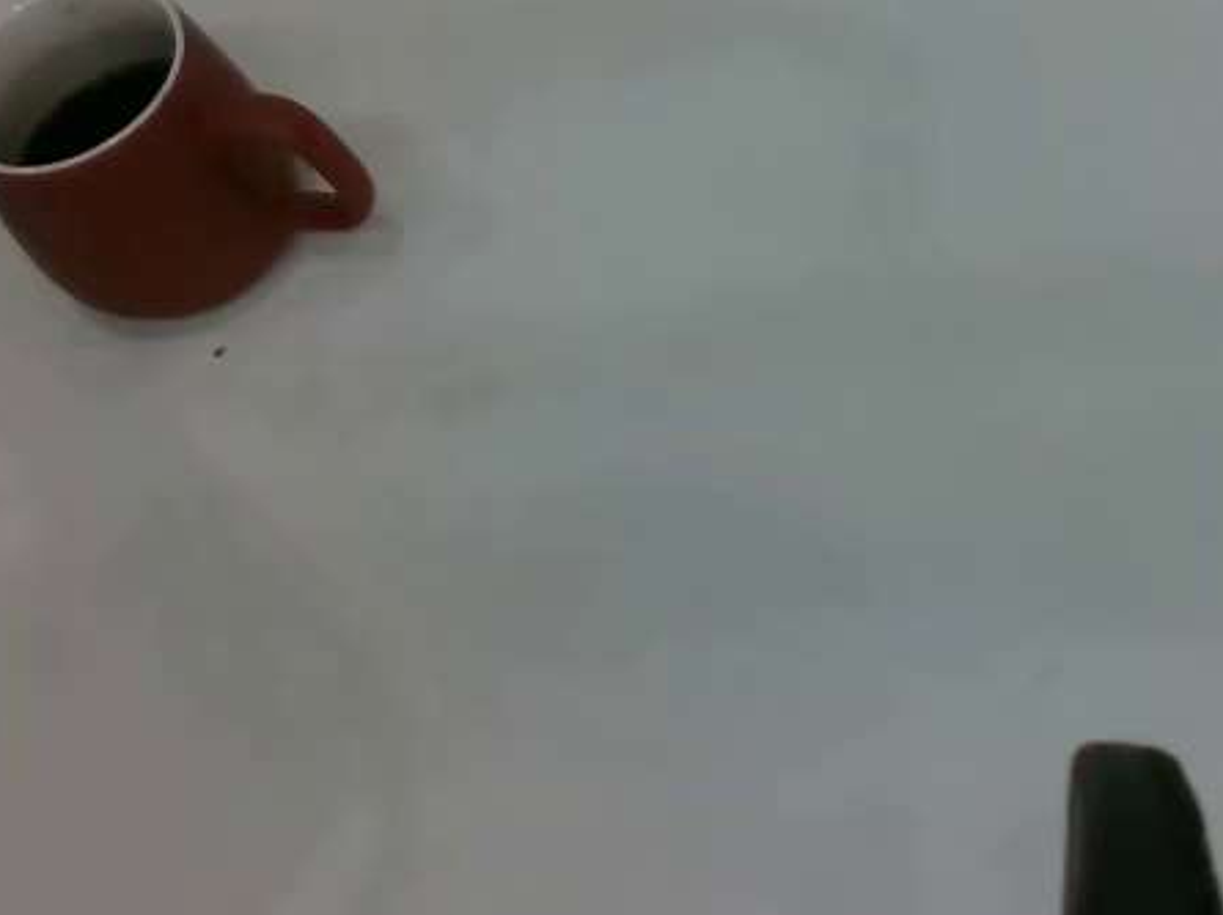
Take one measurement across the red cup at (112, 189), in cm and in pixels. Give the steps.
Actual size: about 9.5 cm
Edges: (37, 265), (236, 67)
Size in the image = sqrt((236 - 37)^2 + (265 - 67)^2) = 281 px
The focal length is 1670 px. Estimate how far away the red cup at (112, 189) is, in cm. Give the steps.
Distance from the camera = focal length * actual size / size in the image = 1670 * 9.5 / 281 = 56.5 cm
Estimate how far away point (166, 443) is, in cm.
57.7
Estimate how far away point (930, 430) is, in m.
0.545
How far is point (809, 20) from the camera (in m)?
0.636
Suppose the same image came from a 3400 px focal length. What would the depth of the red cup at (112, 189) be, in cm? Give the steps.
Distance from the camera = focal length * actual size / size in the image = 3400 * 9.5 / 281 = 114.9 cm
